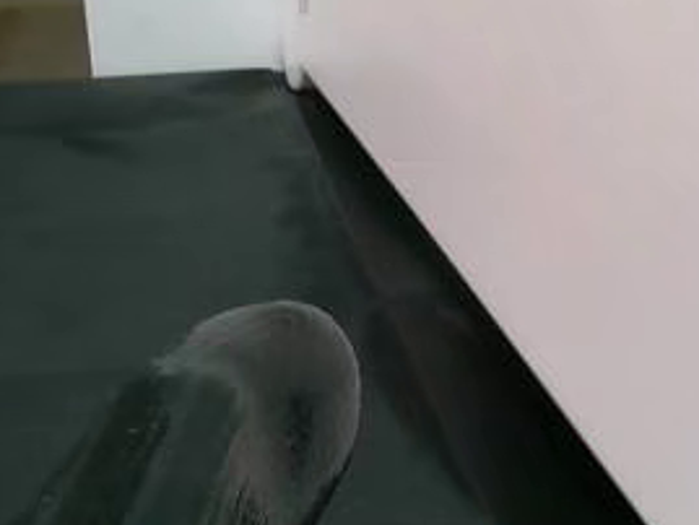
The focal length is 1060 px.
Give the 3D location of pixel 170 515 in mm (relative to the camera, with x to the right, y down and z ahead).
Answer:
(-11, 16, 68)

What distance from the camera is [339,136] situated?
490mm

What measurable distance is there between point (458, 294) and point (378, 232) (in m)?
0.06

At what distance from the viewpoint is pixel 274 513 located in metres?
0.08

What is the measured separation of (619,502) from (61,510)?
8.07 inches

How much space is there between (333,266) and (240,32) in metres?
0.26

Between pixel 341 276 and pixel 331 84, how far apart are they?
0.16 m

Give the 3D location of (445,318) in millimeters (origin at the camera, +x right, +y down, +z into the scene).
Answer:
(31, 18, 334)

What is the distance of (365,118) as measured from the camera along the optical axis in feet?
1.46

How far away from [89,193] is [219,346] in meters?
0.36

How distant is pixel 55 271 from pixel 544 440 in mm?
183

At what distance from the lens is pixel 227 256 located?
38.2 centimetres

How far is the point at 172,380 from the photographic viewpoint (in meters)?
0.08

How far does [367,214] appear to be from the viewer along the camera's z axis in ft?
1.35

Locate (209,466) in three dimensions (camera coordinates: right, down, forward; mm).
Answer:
(-9, 13, 71)

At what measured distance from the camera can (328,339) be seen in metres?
0.10

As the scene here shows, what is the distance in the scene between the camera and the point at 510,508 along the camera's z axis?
250 millimetres

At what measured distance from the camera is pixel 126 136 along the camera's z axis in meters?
0.49
